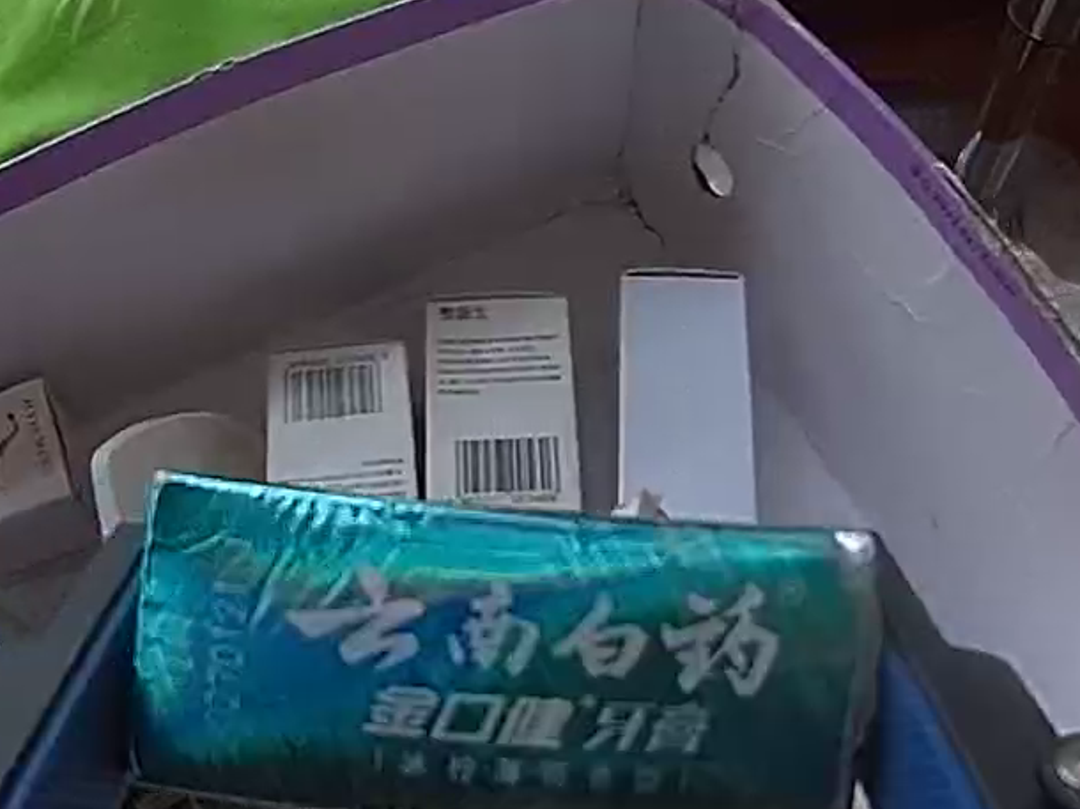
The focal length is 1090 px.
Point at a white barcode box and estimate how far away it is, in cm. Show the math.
Pixel: (498, 416)
Endpoints: (427, 404), (574, 404)
Size in the image = 574 - 427 = 147 px
Physical size: about 3.9 cm
Distance from the camera = focal length * physical size / size in the image = 1090 * 3.9 / 147 = 28.9 cm
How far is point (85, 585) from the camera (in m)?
0.098
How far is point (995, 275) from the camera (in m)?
0.225
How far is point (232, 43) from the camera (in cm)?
27.8
